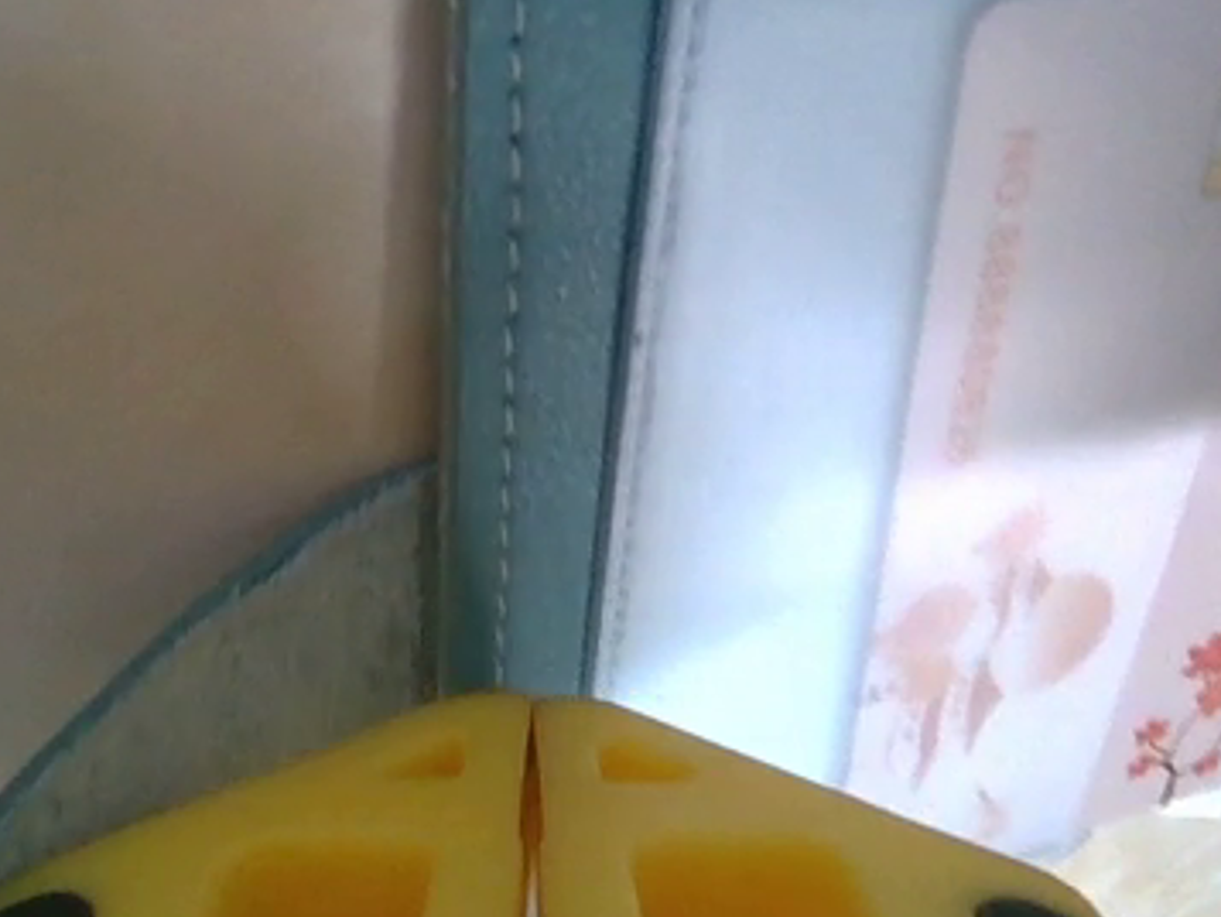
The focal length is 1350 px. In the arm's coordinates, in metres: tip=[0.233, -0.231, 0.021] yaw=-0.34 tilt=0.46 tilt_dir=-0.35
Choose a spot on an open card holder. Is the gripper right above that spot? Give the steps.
Open card holder: pixel (566, 121)
Where the gripper would land: (477, 669)
Error right in the picture ≈ 0.003 m
Error up in the picture ≈ 0.045 m
Picture right, in the arm's axes = (cos(yaw), sin(yaw)) = (cos(-0.34), sin(-0.34)) = (0.943, -0.333)
Picture up, in the arm's axes = (-sin(yaw), cos(yaw)) = (0.333, 0.943)
Move = error right · picture right + error up · picture up = 0.003 · (0.943, -0.333) + 0.045 · (0.333, 0.943) = (0.018, 0.041) m
New position = tip + move = (0.233, -0.231) + (0.018, 0.041) = (0.251, -0.190) m
Distance to move = √(0.018² + 0.041²) = 0.045 m
Lined up (within 0.02 m)? 0.045 ≥ 0.02, so no
